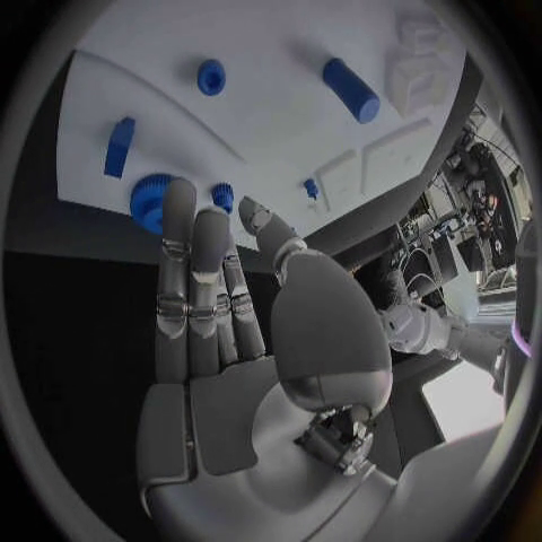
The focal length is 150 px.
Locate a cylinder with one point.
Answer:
(351, 89)

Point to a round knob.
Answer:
(210,76)

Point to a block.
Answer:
(117, 148)

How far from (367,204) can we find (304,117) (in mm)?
270

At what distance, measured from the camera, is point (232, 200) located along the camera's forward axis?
5.31 inches

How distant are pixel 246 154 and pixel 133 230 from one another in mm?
155

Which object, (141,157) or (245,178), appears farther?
(245,178)

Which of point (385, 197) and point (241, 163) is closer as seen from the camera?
point (241, 163)

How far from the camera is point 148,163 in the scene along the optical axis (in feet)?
0.283

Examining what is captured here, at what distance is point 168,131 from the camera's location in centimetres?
7.5

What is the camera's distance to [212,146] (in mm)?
100

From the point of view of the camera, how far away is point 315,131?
0.109m

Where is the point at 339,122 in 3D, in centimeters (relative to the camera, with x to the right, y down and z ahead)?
(6.6, -10.6, 10.2)

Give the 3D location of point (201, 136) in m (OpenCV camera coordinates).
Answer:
(-0.047, -0.079, 0.090)

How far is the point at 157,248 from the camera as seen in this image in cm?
19.8

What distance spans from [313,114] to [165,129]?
0.110 metres

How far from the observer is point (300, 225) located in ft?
0.896

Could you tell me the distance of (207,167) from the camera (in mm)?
115

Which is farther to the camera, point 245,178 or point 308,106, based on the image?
point 245,178

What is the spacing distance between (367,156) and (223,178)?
17.2 centimetres
